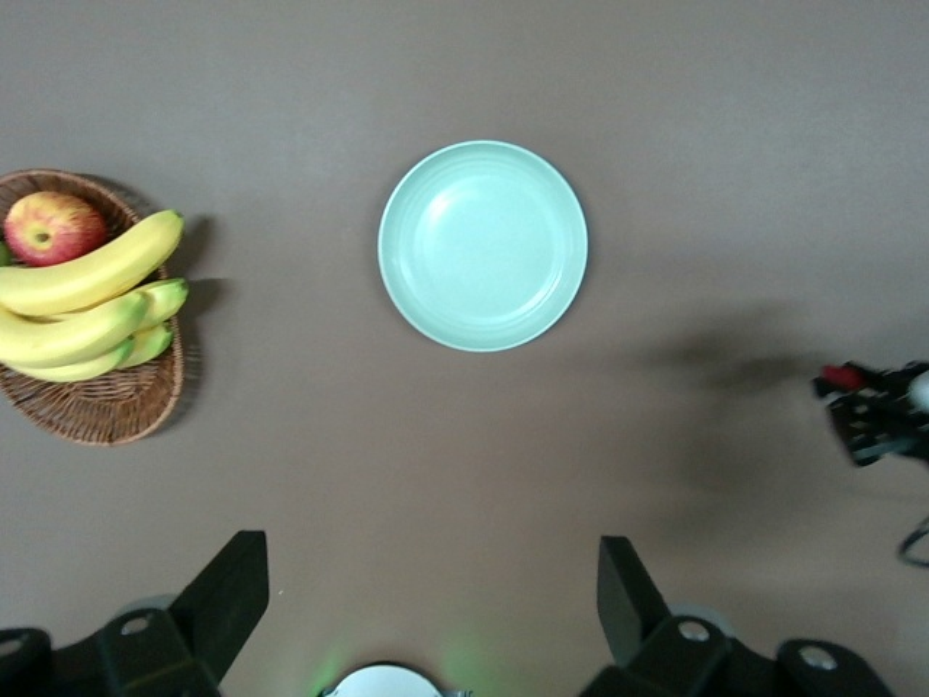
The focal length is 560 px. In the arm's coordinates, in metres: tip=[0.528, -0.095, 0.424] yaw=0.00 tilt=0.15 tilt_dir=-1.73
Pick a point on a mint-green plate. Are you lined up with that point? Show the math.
Mint-green plate: pixel (482, 243)
Spot straight below the gripper: (468, 320)
Gap right in the image: about 0.016 m
Gap up in the image: about 0.076 m
Image right, in the arm's axes = (cos(yaw), sin(yaw)) = (cos(0.00), sin(0.00)) = (1.000, 0.000)
Image up, in the arm's axes = (-sin(yaw), cos(yaw)) = (0.000, 1.000)
Move = gap right * image right + gap up * image up = 0.016 * (1.000, 0.000) + 0.076 * (0.000, 1.000) = (0.016, 0.076) m
New position = tip + move = (0.528, -0.095) + (0.016, 0.076) = (0.544, -0.019) m
Distance to move = sqrt(0.016^2 + 0.076^2) = 0.078 m
Lined up (within 0.02 m)? 0.078 >= 0.02, so no
